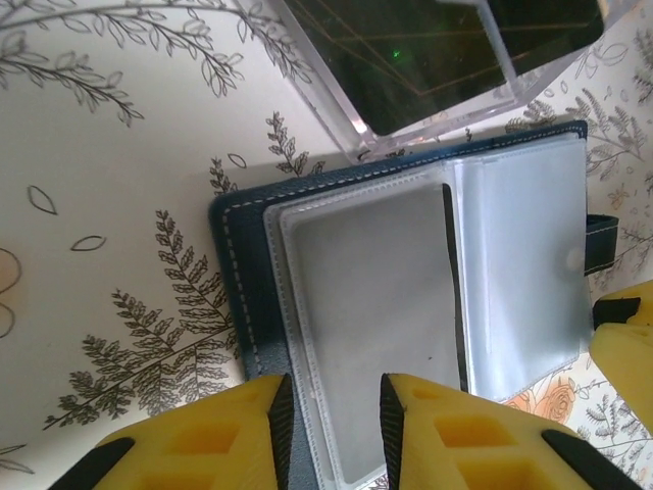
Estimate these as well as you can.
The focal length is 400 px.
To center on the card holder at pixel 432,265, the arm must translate right.
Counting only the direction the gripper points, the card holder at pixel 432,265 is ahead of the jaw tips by 4.2 cm.
